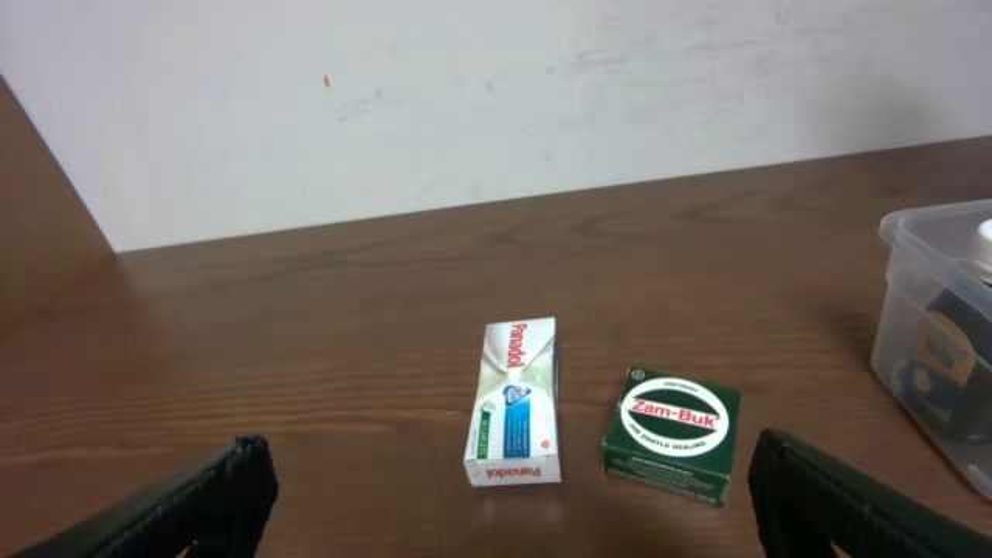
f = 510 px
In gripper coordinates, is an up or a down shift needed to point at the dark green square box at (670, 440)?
Move the gripper down.
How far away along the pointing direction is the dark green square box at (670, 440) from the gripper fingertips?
Around 126 mm to go.
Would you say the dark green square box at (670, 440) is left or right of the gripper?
Pretty sure it's right.
